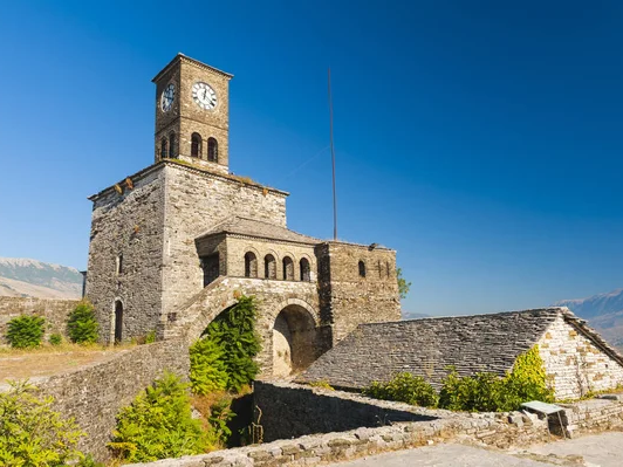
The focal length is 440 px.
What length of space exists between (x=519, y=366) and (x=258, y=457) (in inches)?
417

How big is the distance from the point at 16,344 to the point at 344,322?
18078 millimetres

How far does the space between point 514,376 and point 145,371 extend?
1299 cm

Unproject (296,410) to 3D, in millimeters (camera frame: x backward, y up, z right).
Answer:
(-18538, -7511, -624)

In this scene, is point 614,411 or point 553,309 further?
point 553,309

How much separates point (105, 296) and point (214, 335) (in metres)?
10.5

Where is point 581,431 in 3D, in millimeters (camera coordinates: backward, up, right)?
(-11502, -5252, 7160)

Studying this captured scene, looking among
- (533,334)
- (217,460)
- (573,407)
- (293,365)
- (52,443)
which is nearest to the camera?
(217,460)

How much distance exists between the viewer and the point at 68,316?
1056 inches

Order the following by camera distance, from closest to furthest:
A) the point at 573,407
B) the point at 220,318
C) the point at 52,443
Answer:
the point at 52,443
the point at 573,407
the point at 220,318

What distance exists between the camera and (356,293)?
28.2m

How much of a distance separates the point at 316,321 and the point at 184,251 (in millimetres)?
9059

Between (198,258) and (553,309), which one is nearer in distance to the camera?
(553,309)

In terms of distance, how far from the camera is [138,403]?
47.7 ft

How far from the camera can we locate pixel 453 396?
13.9 metres

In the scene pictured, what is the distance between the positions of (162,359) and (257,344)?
6.03m

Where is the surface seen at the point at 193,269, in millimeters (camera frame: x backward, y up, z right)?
(-25449, -2114, -6847)

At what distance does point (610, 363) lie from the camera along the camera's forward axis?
17.1 m

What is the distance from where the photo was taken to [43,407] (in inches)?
320

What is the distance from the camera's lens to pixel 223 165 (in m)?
30.5

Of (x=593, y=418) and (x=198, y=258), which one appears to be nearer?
(x=593, y=418)

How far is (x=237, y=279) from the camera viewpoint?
23.3 m

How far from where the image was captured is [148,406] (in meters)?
14.7
